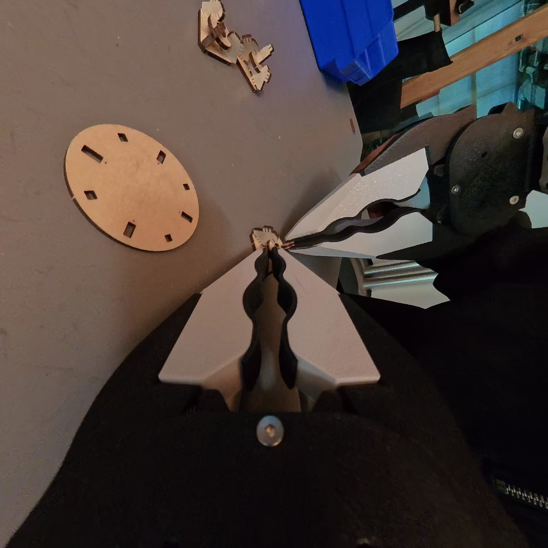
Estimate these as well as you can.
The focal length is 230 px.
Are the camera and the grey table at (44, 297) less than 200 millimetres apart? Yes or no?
yes
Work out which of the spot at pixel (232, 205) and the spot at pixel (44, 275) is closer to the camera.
the spot at pixel (44, 275)
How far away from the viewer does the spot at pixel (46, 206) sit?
roughly 74 millimetres
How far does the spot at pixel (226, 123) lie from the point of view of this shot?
roughly 154 millimetres
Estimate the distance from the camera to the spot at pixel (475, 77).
roughly 4397 millimetres
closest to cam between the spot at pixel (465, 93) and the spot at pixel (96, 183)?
the spot at pixel (96, 183)
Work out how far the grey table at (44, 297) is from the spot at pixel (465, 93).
roughly 6798 millimetres
